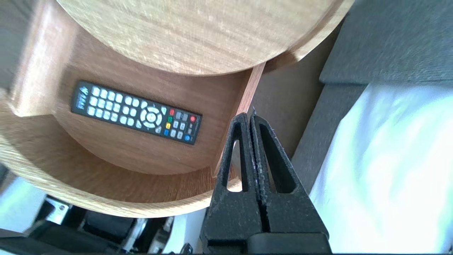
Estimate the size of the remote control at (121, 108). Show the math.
Actual span ≈ 18.4 cm
Edges: (73, 95), (198, 130)
Span in the image = √((198 − 73)² + (130 − 95)²) = 130 px
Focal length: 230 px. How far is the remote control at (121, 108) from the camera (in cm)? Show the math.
Distance from the camera = focal length × actual span ÷ span in the image = 230 × 18.4 ÷ 130 = 32.6 cm
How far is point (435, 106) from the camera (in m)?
0.38
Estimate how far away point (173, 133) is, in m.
0.35
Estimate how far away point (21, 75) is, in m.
0.27
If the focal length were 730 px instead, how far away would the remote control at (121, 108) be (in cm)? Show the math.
Distance from the camera = focal length × actual span ÷ span in the image = 730 × 18.4 ÷ 130 = 103.3 cm
